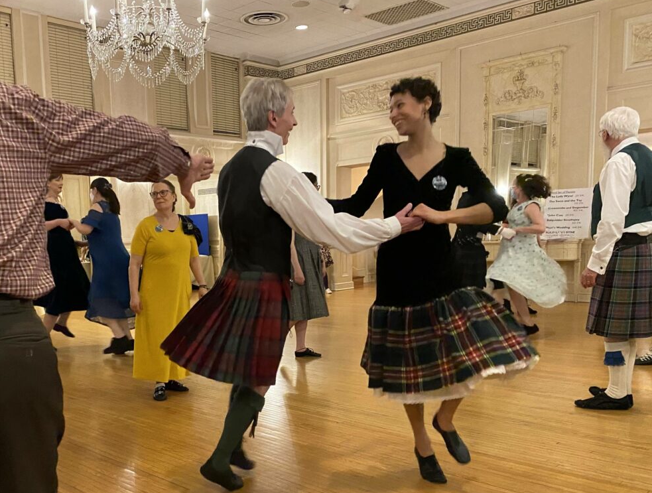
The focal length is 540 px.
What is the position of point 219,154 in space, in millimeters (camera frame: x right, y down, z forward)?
(-1919, -1645, 9681)

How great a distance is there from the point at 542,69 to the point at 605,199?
16.5ft

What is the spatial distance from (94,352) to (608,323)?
155 inches

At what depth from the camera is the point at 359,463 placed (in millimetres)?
2245

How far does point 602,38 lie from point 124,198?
706 cm

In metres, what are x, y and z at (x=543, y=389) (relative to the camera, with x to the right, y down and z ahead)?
(1.30, 0.85, 3.21)

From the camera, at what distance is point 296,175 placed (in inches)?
68.8

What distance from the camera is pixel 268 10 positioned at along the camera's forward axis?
25.1ft

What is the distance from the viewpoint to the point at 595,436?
2.45 meters

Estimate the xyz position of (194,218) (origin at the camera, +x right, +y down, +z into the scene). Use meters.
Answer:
(-2.31, -0.49, 9.40)

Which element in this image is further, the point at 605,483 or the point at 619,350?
the point at 619,350

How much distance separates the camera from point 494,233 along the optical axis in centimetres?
429

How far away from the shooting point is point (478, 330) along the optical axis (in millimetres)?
1798

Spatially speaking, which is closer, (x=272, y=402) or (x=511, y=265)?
(x=272, y=402)

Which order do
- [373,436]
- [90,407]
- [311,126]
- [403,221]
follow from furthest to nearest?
[311,126] → [90,407] → [373,436] → [403,221]

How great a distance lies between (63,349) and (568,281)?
587 centimetres

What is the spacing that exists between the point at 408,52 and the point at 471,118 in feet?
5.04

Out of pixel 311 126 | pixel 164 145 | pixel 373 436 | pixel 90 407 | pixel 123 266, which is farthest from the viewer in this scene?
pixel 311 126

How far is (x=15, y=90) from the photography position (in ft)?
3.47

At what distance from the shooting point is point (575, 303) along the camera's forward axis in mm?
6720

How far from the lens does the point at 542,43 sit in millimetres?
6978

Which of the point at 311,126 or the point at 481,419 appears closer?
the point at 481,419

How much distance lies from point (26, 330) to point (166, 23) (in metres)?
5.49
